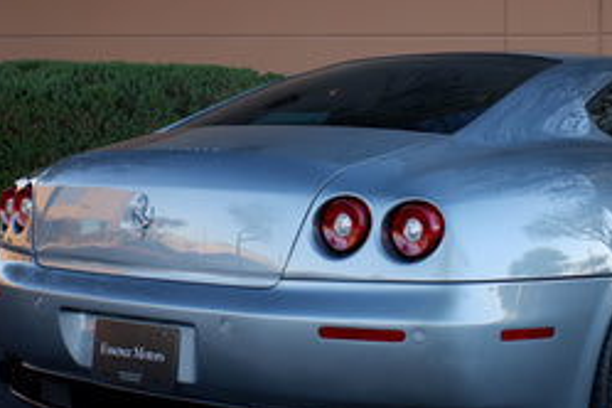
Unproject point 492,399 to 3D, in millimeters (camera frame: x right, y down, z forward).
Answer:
(446, 467, 2980)

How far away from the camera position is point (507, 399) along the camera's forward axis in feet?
9.84

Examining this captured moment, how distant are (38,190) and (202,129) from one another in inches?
20.9

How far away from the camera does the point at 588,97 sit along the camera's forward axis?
3.81 metres

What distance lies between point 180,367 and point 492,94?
1.25 m

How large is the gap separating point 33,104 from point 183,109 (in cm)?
110

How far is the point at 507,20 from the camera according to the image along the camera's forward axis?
1157 cm

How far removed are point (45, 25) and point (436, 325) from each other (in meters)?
10.1

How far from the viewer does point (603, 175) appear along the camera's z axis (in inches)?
134

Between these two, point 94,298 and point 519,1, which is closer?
point 94,298

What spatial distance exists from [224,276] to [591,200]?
979 millimetres

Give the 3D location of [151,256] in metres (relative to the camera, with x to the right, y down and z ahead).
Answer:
(-0.40, 0.13, 3.32)

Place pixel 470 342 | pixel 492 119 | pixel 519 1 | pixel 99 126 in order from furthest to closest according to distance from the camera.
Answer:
pixel 519 1, pixel 99 126, pixel 492 119, pixel 470 342

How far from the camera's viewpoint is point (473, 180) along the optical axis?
123 inches

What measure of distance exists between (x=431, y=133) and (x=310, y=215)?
521 millimetres

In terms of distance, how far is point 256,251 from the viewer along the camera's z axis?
3148mm

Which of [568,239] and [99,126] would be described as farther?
[99,126]

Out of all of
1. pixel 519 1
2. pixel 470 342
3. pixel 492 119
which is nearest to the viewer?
pixel 470 342

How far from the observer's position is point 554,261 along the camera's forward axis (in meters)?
3.11

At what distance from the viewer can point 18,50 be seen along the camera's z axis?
41.0 ft

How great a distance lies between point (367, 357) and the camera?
9.71 ft

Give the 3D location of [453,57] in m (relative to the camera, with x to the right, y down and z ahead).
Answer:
(0.51, -0.50, 4.28)

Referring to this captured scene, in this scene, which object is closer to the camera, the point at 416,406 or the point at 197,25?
the point at 416,406
